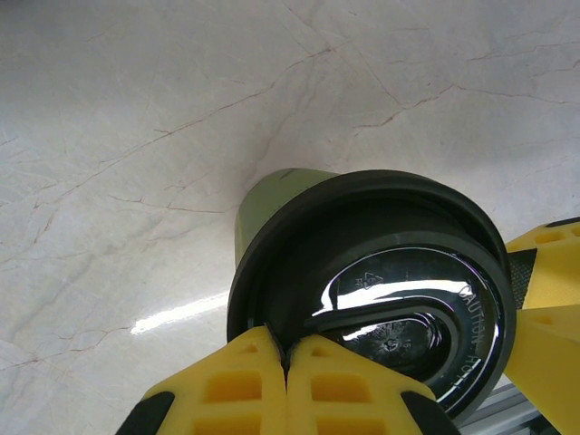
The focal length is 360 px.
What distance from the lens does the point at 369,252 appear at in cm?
8.2

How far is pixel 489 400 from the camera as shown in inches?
11.67

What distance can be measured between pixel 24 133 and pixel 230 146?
0.10m

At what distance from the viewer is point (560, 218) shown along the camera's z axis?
0.863ft

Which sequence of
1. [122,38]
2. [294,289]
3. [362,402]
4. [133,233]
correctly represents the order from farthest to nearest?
[133,233], [122,38], [294,289], [362,402]

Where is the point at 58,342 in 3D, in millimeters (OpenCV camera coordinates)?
(-128, 70, 199)

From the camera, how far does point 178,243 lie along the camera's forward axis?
20.1 cm

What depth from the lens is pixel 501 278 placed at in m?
0.09

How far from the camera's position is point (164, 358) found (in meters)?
0.22

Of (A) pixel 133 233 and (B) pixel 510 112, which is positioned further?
(B) pixel 510 112

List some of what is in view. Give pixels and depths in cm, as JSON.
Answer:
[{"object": "black lid", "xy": [399, 299], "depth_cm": 8.9}]

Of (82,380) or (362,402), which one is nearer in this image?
(362,402)

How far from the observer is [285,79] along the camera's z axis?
0.19 metres

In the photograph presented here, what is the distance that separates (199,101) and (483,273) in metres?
0.15

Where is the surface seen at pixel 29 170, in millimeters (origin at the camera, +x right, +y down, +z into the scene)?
(-126, -24, 174)

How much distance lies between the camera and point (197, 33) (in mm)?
176

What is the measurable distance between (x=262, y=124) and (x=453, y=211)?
122 millimetres

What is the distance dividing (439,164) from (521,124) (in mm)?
65
